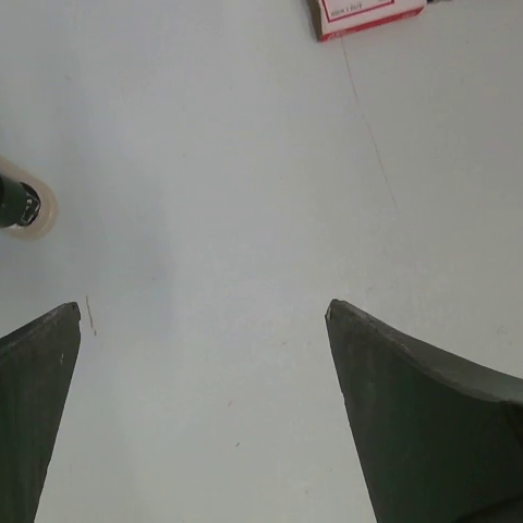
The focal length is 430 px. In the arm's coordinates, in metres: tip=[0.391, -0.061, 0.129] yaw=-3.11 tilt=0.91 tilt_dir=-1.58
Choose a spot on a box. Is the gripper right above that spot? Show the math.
Box: at (338, 19)
Going straight down, the gripper lands at: (195, 298)
Offset right in the picture ≈ 0.086 m
Offset up in the picture ≈ 0.166 m
Picture right, in the arm's axes = (cos(yaw), sin(yaw)) = (cos(-3.11), sin(-3.11)) = (-1.000, -0.032)
Picture up, in the arm's axes = (-sin(yaw), cos(yaw)) = (0.032, -1.000)
Move = offset right · picture right + offset up · picture up = 0.086 · (-1.000, -0.032) + 0.166 · (0.032, -1.000) = (-0.081, -0.169) m
Goal = tip + move = (0.391, -0.061) + (-0.081, -0.169) = (0.310, -0.230) m
Distance to move = √((-0.081)² + (-0.169)²) = 0.187 m
Lined up (within 0.02 m)? 0.187 ≥ 0.02, so no
